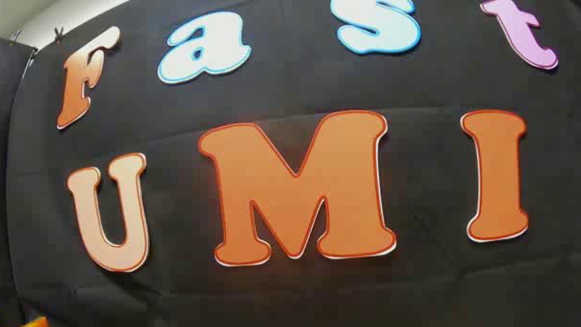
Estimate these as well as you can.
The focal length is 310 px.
Q1. Would the surface at (x=211, y=166) be more than 1000 mm from the camera in this shot? (yes/no)
A1. no

Q2. What's the camera's distance to the surface at (x=514, y=143)? I need it in millimetres. Leave out the unit.
A2. 529

Q3. Please tell me the depth of the surface at (x=183, y=235) as seen from the camera. I need it in millimetres. Leave out the unit.
A3. 608

Q4. Would you say the surface at (x=96, y=107) is behind the surface at (x=437, y=235), depth-wise, from the camera's view? (yes/no)
A4. yes

Q5. If I'm looking through this camera, how far away is the surface at (x=471, y=55)? I need it in millimetres. Leave out the unit.
A5. 570

